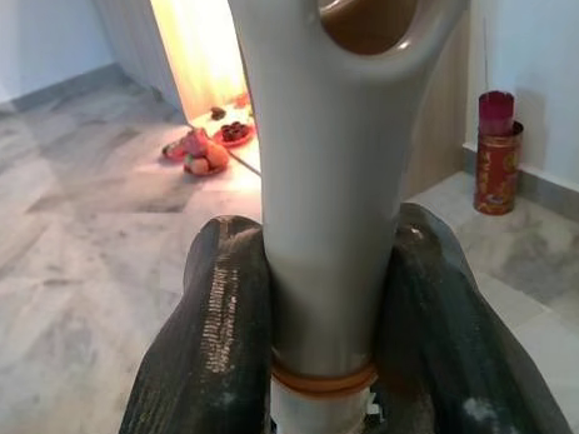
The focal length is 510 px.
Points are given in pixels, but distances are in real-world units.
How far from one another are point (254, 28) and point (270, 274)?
0.125 feet

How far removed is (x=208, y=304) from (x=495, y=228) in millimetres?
1314

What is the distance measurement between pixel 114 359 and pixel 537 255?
0.978m

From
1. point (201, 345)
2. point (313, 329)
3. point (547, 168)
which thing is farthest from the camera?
point (547, 168)

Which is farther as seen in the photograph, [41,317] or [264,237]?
[41,317]

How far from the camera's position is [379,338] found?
3.32 inches

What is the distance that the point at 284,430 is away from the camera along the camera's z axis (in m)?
0.112

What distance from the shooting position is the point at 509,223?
1.275 metres

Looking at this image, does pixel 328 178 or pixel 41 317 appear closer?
pixel 328 178

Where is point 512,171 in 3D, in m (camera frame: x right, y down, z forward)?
(0.540, -0.110, 1.235)

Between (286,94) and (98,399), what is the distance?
1.110 meters

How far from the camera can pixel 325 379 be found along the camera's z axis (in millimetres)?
92

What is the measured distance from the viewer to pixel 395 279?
0.252ft

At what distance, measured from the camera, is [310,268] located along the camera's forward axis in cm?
7.6

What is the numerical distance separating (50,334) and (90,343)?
12.2 centimetres

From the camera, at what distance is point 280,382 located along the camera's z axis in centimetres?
9.4

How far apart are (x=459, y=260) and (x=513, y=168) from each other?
1.272 metres

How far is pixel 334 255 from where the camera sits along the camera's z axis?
7.3cm

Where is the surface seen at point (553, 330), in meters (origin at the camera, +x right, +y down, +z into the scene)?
(0.519, 0.224, 1.005)

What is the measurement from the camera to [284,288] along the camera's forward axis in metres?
0.080

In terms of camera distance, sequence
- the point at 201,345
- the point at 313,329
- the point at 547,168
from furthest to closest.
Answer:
1. the point at 547,168
2. the point at 313,329
3. the point at 201,345

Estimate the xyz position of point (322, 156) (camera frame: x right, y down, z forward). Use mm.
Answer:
(4, -8, 65)

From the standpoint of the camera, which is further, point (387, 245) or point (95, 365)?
point (95, 365)
